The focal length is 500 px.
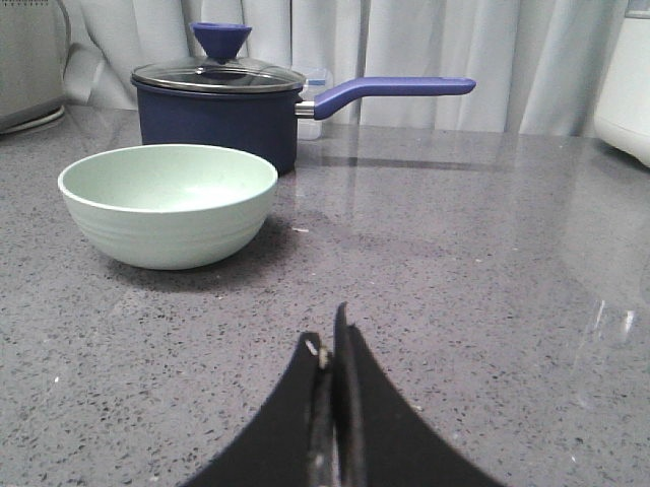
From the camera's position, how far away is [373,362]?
0.10 m

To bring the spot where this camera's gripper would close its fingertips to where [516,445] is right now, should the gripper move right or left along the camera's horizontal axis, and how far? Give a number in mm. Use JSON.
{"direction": "right", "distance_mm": 77}

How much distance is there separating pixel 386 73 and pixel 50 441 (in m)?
0.62

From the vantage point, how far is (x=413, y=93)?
0.50 m

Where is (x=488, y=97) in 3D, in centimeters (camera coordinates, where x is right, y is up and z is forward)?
(23.9, 19.3, 72.4)

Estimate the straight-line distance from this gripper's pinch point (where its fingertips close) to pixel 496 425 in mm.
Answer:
134

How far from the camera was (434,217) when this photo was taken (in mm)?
431

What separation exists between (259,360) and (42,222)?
23.7 centimetres

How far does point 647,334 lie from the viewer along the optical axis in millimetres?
286

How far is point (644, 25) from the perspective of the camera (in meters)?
0.56

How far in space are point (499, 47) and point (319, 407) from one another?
712mm

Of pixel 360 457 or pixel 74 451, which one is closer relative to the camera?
pixel 360 457

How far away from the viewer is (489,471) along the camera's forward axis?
19.5cm

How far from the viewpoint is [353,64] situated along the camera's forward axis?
2.319 feet

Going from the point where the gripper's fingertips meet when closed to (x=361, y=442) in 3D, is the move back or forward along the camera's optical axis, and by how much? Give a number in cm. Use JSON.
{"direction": "back", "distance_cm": 4.6}

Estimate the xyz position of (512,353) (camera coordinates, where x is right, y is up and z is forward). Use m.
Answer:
(0.099, -0.064, 0.263)

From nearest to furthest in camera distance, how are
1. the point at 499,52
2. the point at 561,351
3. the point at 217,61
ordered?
the point at 561,351 → the point at 217,61 → the point at 499,52

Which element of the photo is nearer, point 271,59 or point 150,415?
point 150,415

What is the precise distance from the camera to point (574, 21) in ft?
2.21

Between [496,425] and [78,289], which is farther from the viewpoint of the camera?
[78,289]

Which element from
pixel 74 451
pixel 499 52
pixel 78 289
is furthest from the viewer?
pixel 499 52

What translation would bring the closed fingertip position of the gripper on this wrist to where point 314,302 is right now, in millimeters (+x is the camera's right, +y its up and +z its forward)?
(-7, -10, 180)

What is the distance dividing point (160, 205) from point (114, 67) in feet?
1.50

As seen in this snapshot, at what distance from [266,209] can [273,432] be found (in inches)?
10.00

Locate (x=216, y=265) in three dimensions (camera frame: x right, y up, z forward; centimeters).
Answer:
(-7.0, -2.2, 33.4)

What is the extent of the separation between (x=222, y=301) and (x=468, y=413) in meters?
0.15

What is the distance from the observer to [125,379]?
23.1 centimetres
